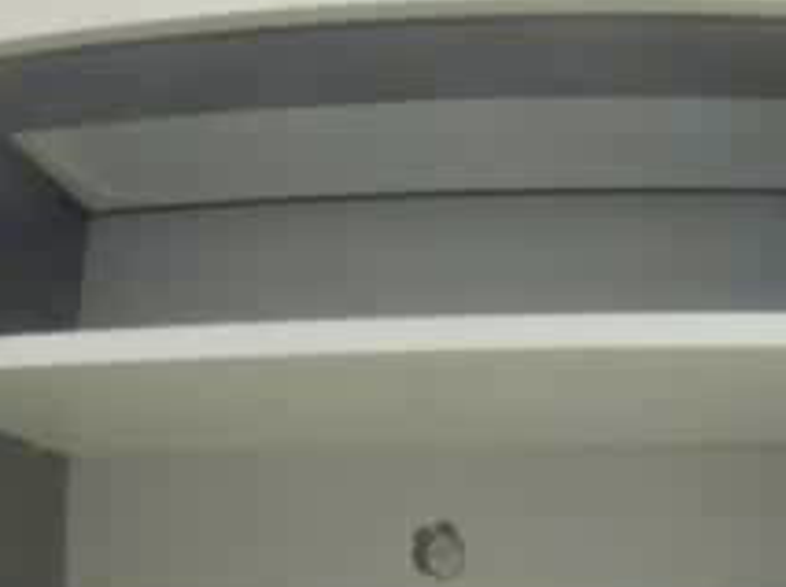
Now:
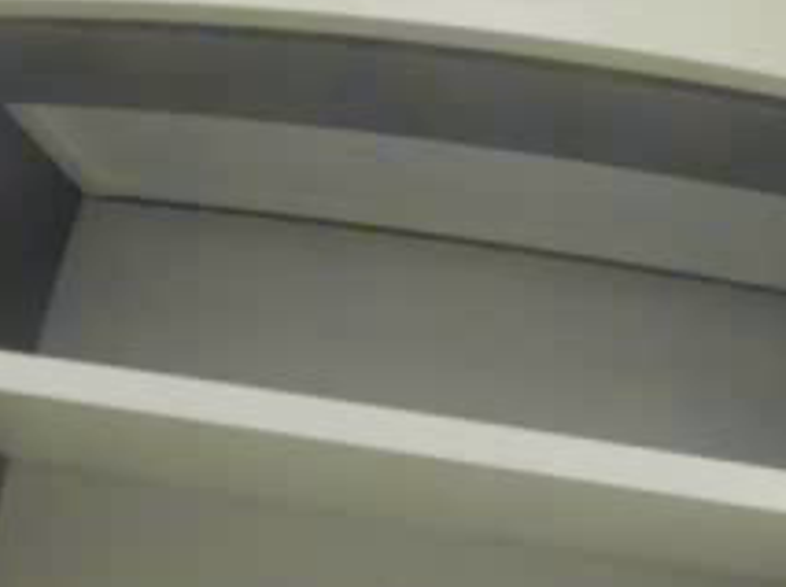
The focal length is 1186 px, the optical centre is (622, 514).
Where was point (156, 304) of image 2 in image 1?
[172, 292]
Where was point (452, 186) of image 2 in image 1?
[417, 145]
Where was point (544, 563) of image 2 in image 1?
[563, 464]
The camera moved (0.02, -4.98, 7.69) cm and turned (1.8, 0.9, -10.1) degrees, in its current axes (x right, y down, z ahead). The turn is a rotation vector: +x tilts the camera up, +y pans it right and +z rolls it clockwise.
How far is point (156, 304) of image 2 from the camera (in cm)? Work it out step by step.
In image 1: (172, 292)
Lens distortion: too large to triangulate
Depth ≈ 64.8 cm
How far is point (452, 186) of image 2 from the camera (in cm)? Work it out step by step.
In image 1: (417, 145)
Lens distortion: too large to triangulate
Depth ≈ 56.7 cm
